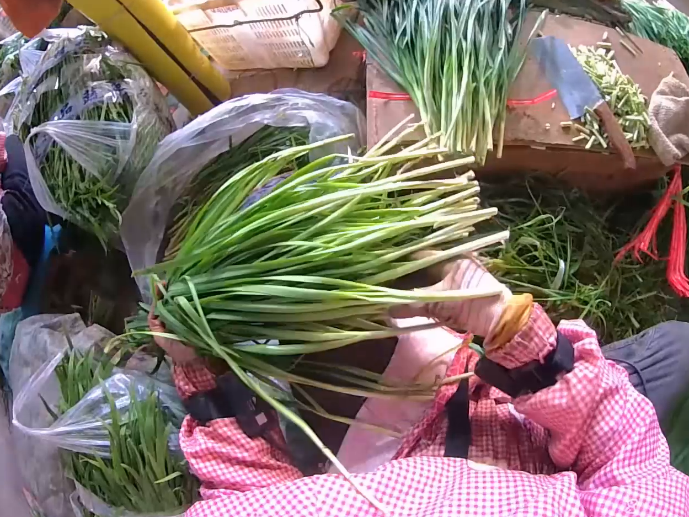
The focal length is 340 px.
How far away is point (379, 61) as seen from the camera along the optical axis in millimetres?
512

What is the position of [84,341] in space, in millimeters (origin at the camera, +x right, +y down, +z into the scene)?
(-476, 154, 473)

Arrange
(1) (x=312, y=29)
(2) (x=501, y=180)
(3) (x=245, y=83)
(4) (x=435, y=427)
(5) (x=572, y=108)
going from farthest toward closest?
1. (3) (x=245, y=83)
2. (1) (x=312, y=29)
3. (2) (x=501, y=180)
4. (5) (x=572, y=108)
5. (4) (x=435, y=427)

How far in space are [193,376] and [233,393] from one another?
51 millimetres

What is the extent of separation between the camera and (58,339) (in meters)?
0.48

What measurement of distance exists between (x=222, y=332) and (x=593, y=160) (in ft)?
2.12

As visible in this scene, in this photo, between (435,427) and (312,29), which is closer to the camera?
(435,427)

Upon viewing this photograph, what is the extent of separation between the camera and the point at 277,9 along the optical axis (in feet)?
2.08

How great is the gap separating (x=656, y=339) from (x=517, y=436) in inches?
10.56

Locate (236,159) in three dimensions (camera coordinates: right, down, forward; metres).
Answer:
(-0.242, -0.217, 0.706)

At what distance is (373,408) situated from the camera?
1.098 ft

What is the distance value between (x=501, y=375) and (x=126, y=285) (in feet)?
3.60

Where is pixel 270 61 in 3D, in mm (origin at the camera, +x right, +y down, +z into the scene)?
(-227, -588, 878)

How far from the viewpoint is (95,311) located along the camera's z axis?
861mm

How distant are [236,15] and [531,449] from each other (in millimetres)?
1014

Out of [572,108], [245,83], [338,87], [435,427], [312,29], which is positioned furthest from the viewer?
[245,83]

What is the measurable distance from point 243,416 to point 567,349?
305 millimetres

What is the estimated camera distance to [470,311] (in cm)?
26.5

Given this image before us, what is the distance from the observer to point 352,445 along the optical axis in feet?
1.07

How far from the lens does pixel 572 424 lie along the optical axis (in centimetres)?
20.1

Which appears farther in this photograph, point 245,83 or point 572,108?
point 245,83

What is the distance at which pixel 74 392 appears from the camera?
306 millimetres

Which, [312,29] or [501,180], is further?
[312,29]
